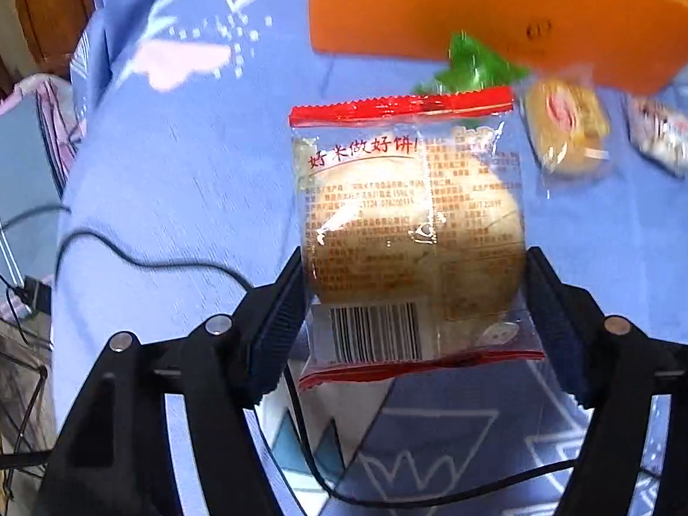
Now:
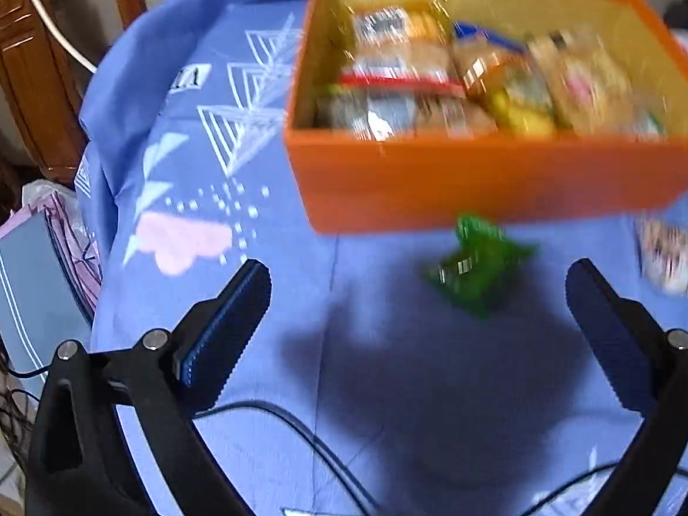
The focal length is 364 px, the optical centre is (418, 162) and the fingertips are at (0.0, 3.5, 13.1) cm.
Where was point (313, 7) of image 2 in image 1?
out of view
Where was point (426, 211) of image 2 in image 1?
[424, 34]
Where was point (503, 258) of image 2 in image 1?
[496, 75]
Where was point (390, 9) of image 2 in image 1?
out of view
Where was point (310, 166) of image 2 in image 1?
out of view
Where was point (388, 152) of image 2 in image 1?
out of view
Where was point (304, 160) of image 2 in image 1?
out of view
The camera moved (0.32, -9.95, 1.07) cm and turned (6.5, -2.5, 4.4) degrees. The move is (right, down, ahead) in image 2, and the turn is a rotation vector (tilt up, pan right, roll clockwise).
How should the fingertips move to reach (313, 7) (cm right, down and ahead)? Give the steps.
Same point in image 1: out of view, so can't triangulate
Depth by eye ≈ 22.2 cm
Right of the camera ≈ -7.0 cm
Down from the camera ≈ -10.4 cm
Offset = (right, down, depth) − fingertips = (-7.0, -10.4, 22.2) − (0.0, 3.5, 13.1) = (-7.0, -13.9, 9.1) cm
Between the fingers? no
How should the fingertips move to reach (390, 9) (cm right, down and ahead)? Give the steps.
Same point in image 1: out of view, so can't triangulate
Depth by eye ≈ 31.2 cm
Right of the camera ≈ -2.5 cm
Down from the camera ≈ -14.1 cm
Offset = (right, down, depth) − fingertips = (-2.5, -14.1, 31.2) − (0.0, 3.5, 13.1) = (-2.5, -17.6, 18.1) cm
Between the fingers? no
